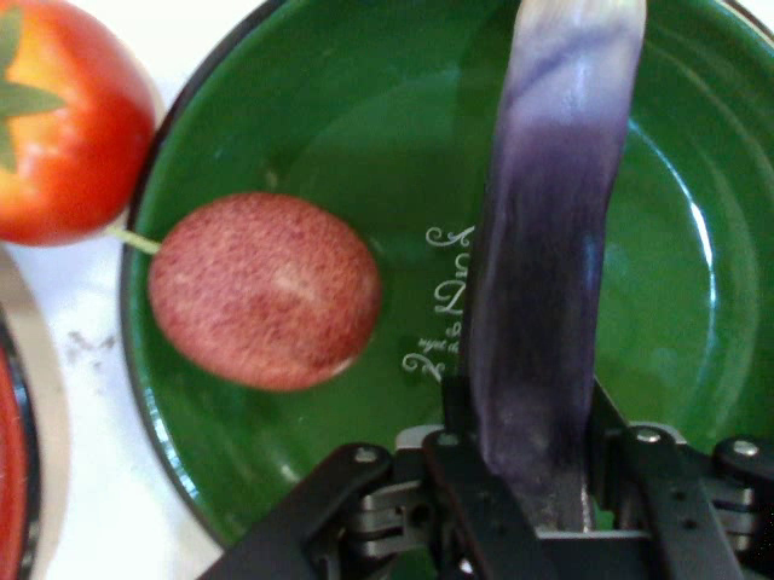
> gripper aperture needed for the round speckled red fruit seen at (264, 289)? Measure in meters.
0.07
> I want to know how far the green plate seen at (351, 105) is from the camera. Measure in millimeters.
245
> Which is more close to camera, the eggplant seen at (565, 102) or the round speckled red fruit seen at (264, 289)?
eggplant
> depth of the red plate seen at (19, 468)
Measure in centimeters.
23
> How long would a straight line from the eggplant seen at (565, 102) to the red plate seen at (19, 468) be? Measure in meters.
0.20
